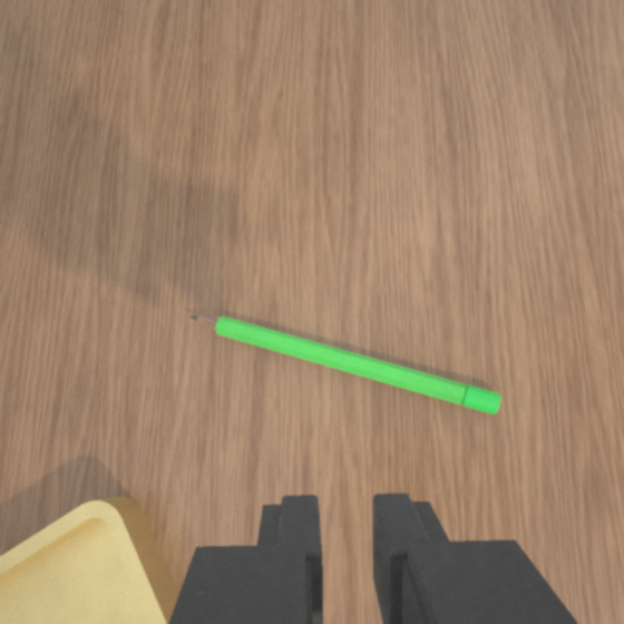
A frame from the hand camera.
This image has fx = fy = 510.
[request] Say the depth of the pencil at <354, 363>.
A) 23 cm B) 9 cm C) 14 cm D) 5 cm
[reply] A
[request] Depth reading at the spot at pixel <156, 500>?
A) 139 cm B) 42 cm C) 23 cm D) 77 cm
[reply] C
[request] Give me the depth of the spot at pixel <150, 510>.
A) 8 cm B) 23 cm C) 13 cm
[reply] B
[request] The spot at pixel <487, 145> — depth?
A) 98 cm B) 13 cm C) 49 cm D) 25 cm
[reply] D
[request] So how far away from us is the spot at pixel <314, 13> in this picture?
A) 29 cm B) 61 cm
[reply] A
